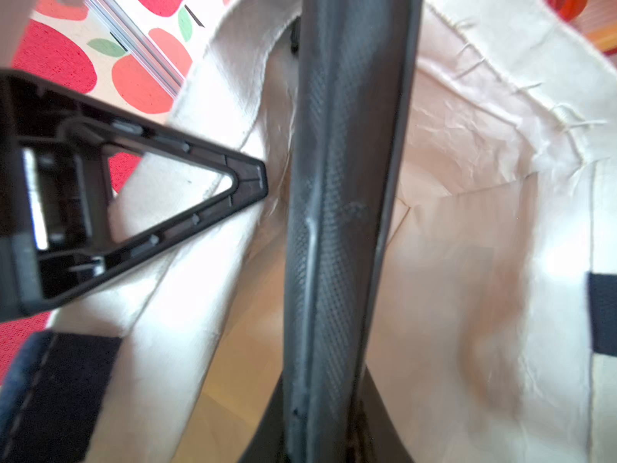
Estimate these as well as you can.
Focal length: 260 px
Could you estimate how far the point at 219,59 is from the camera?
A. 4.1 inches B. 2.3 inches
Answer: A
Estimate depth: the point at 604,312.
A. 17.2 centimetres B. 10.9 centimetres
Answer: B
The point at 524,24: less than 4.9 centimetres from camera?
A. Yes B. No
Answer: B
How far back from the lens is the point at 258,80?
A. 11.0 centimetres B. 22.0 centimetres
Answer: A
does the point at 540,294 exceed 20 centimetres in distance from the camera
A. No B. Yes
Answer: A
